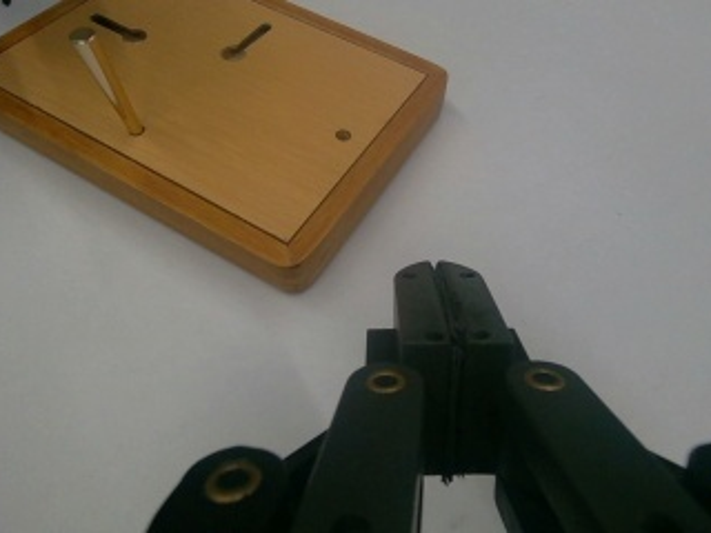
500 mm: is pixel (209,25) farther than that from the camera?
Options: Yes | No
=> No
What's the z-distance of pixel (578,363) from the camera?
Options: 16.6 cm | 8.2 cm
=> 16.6 cm
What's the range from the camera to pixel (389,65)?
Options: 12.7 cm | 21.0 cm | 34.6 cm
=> 21.0 cm
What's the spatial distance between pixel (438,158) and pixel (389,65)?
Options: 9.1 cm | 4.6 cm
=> 4.6 cm
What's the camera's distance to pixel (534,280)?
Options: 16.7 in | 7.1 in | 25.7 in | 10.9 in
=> 7.1 in
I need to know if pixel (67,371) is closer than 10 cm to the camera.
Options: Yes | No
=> No
